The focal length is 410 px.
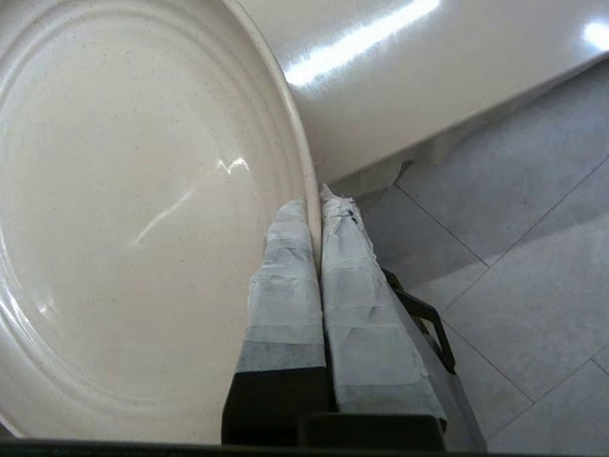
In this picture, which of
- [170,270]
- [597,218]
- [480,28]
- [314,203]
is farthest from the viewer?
[597,218]

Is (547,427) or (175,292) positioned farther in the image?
(547,427)

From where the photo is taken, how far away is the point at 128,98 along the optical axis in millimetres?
159

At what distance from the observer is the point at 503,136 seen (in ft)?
3.34

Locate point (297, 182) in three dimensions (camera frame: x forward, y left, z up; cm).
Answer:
(13.8, 0.2, 1.5)

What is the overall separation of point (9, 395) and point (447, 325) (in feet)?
3.52

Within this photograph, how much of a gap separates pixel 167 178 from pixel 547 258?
3.589ft

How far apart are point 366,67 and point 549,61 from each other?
7.9 cm

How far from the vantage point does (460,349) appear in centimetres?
110.0

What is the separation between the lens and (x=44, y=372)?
0.18 meters

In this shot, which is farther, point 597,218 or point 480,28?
point 597,218

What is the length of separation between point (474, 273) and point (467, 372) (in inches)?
10.46

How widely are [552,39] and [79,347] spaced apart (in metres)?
0.25

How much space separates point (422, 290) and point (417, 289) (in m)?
0.01

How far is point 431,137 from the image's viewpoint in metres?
0.20

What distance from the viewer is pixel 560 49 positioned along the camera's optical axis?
0.18 meters

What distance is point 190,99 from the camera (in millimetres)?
153

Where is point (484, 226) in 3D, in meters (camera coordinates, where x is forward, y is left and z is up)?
(1.054, -0.450, 0.004)

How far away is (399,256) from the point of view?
1.10 meters

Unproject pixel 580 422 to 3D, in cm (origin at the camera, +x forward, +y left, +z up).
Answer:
(107.3, -70.2, -49.3)

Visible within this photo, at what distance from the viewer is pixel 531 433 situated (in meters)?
1.10

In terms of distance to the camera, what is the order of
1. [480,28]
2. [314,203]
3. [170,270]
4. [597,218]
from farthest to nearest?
[597,218], [480,28], [170,270], [314,203]

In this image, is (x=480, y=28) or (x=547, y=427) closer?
(x=480, y=28)
